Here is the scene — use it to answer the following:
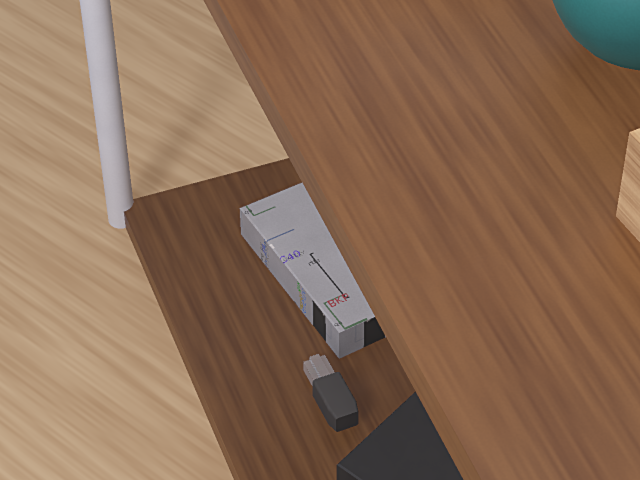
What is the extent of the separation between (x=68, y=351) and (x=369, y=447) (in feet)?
0.615

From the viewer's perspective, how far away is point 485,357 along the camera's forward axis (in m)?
0.506

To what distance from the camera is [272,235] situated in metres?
0.924

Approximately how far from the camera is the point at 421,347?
20.01 inches

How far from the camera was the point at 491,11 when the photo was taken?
0.616 m

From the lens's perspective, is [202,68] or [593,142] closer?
[593,142]

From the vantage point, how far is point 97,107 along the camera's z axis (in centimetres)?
91.5

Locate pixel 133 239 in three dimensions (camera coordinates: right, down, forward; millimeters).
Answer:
(-102, 0, 961)

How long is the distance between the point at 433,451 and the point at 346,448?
2.25 inches

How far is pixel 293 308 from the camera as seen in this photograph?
0.917 m

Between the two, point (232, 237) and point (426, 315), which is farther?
point (232, 237)

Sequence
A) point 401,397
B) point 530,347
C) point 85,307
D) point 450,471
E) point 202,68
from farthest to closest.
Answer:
point 202,68 → point 85,307 → point 401,397 → point 450,471 → point 530,347

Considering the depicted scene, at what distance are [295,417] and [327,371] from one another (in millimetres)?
28

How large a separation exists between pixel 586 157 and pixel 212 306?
15.22 inches

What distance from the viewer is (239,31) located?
610mm

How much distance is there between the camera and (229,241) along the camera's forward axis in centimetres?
95.2

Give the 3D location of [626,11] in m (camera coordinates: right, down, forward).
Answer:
(0.096, -0.072, 0.553)
